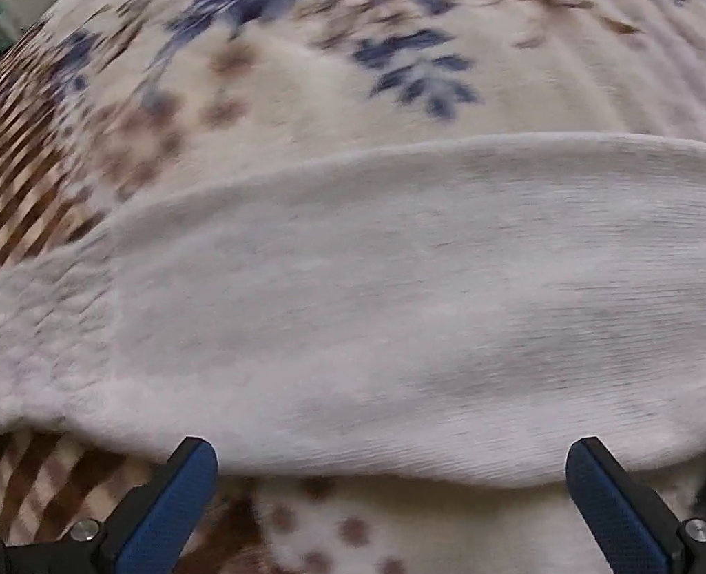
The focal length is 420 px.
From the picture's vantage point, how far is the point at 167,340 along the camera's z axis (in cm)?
19.3

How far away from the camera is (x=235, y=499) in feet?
0.57

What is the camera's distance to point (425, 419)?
15.7cm

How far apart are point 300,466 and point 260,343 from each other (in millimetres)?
57

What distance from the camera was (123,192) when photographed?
236 mm

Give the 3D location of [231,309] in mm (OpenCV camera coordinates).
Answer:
(-57, 10, 191)

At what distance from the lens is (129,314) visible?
0.20m

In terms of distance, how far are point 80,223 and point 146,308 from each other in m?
0.10

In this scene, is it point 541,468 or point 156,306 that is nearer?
point 541,468

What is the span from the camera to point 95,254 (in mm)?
211

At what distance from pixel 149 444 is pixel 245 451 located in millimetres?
52

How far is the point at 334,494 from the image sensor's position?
16.7 centimetres

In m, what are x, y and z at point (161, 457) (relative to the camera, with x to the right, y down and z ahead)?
(-0.093, 0.079, 0.173)

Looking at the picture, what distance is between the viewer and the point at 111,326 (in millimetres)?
201

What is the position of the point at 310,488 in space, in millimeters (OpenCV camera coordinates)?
(-20, 88, 169)

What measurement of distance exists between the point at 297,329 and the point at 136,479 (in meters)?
0.12

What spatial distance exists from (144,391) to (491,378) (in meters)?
0.16

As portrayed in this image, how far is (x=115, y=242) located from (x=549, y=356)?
0.757ft

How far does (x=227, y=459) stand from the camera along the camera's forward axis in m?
0.17
